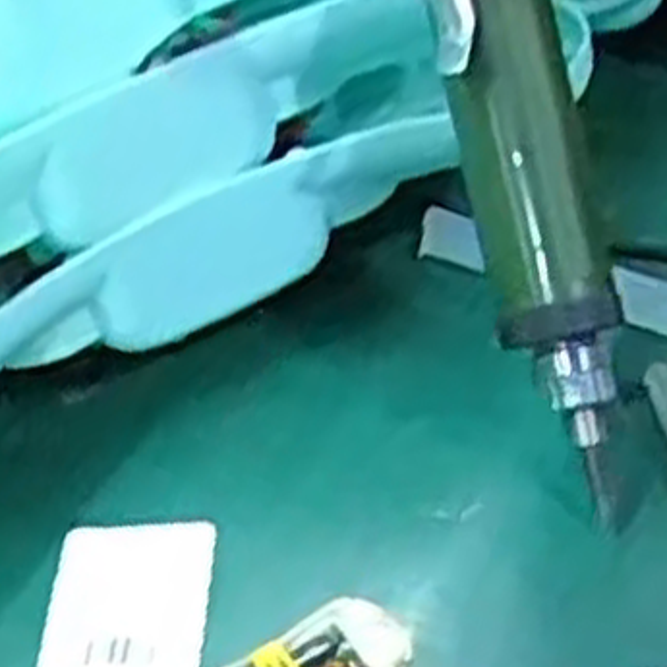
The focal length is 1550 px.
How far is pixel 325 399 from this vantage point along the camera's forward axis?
2.046ft

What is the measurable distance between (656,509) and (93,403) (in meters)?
0.233

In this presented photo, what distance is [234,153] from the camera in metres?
0.534

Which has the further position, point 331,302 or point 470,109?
point 331,302

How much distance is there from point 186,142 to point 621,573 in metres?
0.201

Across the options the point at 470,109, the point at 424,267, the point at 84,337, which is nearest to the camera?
the point at 470,109

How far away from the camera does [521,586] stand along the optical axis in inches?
20.12

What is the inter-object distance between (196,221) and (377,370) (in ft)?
0.398

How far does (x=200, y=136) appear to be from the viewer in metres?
0.521

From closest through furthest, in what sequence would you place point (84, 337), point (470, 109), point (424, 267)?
point (470, 109)
point (84, 337)
point (424, 267)

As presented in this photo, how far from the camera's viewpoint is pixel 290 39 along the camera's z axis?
0.512 meters

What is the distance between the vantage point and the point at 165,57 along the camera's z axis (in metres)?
0.508

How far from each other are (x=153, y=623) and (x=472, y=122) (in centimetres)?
18.8

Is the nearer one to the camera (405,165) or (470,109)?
(470,109)

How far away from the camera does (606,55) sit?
0.667m

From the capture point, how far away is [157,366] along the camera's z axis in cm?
60.7

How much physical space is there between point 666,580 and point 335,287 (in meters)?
0.190

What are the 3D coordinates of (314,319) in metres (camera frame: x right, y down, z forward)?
(-0.007, -0.005, 0.613)

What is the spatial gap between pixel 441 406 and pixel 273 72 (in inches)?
6.46

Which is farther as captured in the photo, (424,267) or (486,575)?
(424,267)

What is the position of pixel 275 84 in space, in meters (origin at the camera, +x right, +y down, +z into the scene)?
(-0.019, -0.084, 0.530)

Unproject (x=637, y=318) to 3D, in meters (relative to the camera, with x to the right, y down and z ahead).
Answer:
(0.111, -0.006, 0.562)

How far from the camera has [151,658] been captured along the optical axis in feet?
1.619
